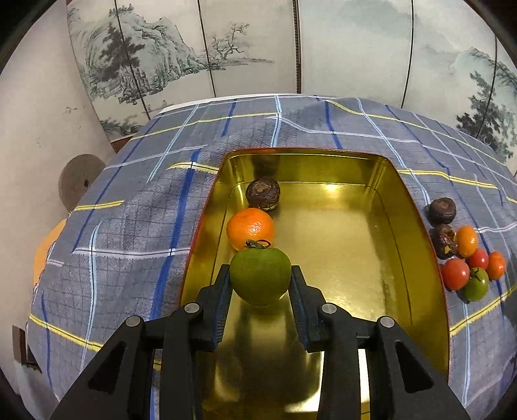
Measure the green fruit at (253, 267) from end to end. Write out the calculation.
Actual span ≈ 3.5 cm
Edges: (236, 253), (284, 293)
Apparent span = √((284 - 236)² + (293 - 253)²) = 62 px
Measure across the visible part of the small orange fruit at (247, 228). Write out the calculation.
Actual span ≈ 3.8 cm
Edges: (226, 233), (273, 222)
Apparent span = √((273 - 226)² + (233 - 222)²) = 48 px
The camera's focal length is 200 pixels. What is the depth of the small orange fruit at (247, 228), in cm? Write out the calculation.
Distance from the camera = focal length × actual span / apparent span = 200 × 3.8 / 48 = 15.8 cm
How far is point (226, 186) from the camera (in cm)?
19.0
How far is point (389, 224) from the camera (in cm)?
17.4
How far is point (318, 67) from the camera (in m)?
0.597
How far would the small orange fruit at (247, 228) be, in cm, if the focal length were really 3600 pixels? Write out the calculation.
Distance from the camera = focal length × actual span / apparent span = 3600 × 3.8 / 48 = 285.0 cm
